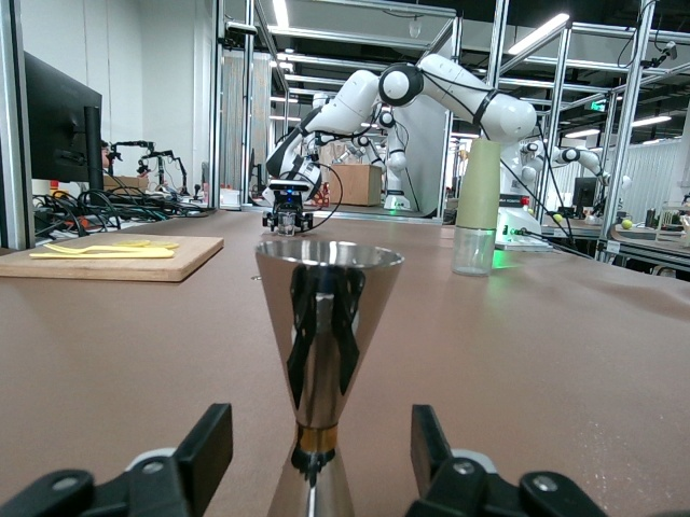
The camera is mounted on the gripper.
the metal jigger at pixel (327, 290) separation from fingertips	3.0 inches
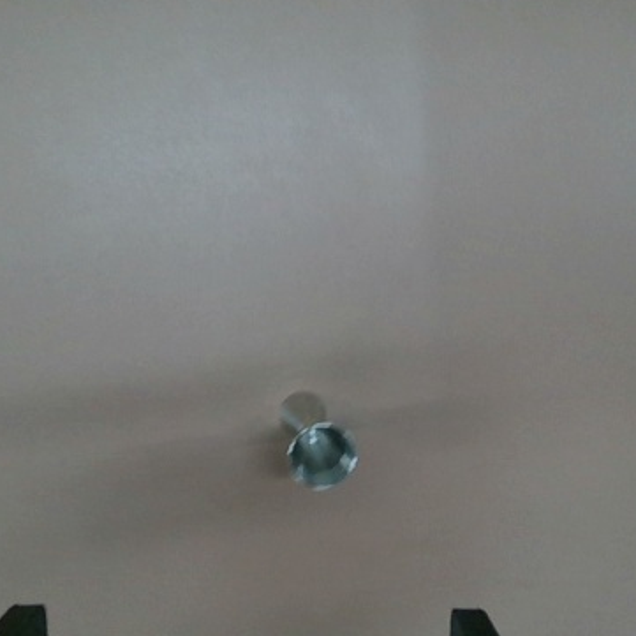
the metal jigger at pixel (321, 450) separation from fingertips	13.8 inches
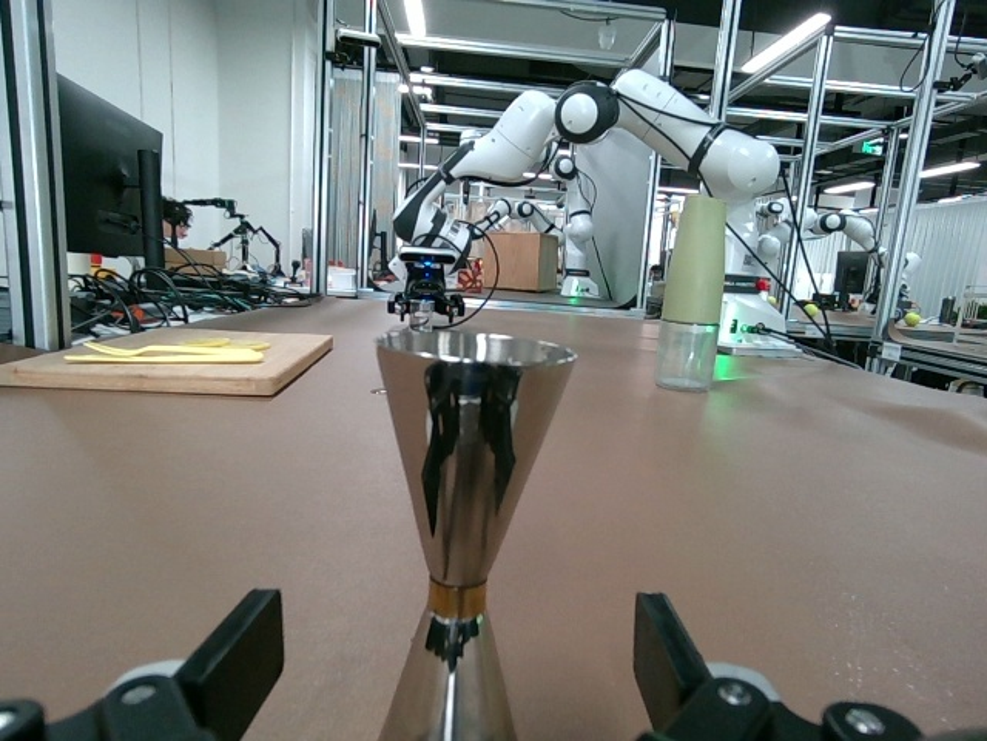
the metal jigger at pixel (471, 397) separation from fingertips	2.9 inches
